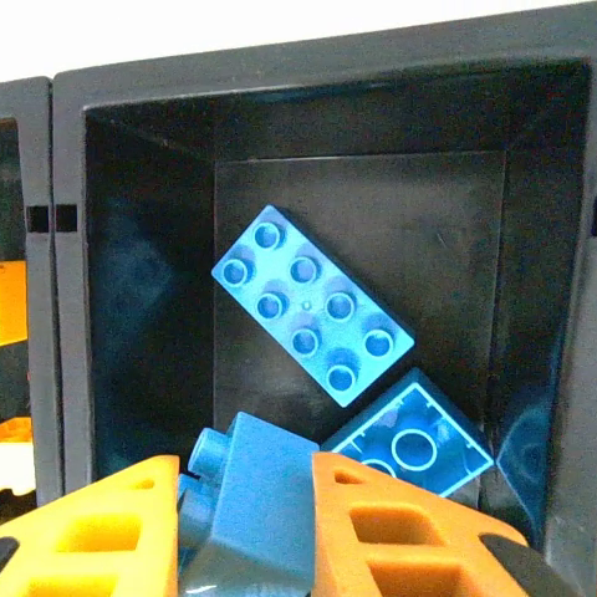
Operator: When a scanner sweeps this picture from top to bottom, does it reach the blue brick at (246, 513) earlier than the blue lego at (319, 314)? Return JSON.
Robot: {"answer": "no"}
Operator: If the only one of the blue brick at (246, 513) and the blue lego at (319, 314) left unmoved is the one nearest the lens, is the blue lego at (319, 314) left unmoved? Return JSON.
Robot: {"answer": "no"}
